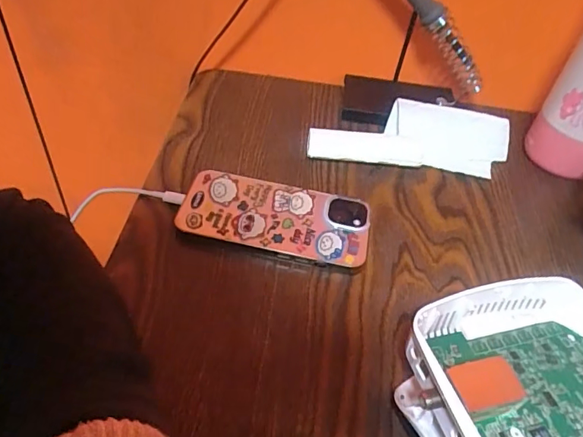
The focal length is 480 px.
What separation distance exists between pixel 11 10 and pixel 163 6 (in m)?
0.298

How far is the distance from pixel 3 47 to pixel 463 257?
0.609 meters

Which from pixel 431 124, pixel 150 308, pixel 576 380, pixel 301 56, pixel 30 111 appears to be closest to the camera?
pixel 576 380

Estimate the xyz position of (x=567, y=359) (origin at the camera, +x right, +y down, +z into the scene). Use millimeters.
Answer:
(159, 81, 280)

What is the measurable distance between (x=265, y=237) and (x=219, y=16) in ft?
0.538

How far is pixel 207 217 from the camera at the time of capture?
36.0cm

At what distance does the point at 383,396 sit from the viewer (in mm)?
285

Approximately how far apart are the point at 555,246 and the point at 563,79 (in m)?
0.138

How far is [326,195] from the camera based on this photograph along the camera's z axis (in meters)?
0.384

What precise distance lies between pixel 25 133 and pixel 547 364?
0.723 metres

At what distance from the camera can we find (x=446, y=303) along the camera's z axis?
10.58 inches

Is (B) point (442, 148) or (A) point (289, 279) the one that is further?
(B) point (442, 148)

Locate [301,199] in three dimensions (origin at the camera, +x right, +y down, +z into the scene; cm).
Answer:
(0.8, -1.5, 37.8)

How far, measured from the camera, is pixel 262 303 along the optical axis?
0.325 metres

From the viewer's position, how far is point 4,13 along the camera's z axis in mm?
560

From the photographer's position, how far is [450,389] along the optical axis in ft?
0.796

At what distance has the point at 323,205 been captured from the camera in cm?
37.6

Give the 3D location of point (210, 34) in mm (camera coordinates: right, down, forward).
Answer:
(-67, -152, 390)

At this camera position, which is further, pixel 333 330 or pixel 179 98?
pixel 179 98

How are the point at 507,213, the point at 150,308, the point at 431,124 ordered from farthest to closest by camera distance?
1. the point at 431,124
2. the point at 507,213
3. the point at 150,308

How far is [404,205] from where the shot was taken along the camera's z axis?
398mm

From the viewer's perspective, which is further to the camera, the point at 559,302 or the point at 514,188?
the point at 514,188

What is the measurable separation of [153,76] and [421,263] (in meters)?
0.358
